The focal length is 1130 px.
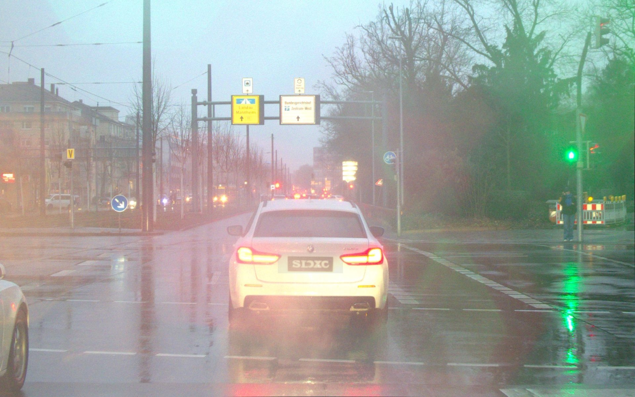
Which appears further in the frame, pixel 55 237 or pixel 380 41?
pixel 380 41

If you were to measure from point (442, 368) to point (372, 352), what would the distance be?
75 cm

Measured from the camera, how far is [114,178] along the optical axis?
40724 mm

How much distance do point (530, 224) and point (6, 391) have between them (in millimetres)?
41873

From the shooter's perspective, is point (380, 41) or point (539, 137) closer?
point (539, 137)

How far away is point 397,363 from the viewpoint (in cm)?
1203

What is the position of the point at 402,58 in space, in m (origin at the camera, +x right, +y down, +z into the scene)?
(5.00, -7.74, 65.06)

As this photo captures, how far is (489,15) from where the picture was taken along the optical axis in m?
67.4

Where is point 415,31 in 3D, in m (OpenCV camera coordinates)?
(5.74, -9.27, 64.74)

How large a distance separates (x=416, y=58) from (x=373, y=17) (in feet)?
11.3

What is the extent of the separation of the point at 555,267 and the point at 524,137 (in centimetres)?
1059

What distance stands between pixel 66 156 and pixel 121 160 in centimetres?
484

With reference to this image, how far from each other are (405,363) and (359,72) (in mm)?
53826

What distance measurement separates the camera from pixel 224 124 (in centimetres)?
6544

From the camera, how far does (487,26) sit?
6745 cm

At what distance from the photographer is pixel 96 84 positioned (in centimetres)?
4473

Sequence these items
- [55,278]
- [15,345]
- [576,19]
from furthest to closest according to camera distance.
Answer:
1. [55,278]
2. [576,19]
3. [15,345]

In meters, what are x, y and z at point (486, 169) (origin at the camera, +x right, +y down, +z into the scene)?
(7.77, -1.14, 51.53)

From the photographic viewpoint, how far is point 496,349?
11832mm

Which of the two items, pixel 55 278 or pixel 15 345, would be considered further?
pixel 55 278

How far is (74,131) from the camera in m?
44.8

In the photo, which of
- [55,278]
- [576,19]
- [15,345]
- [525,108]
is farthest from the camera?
[525,108]

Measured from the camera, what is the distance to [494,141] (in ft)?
199
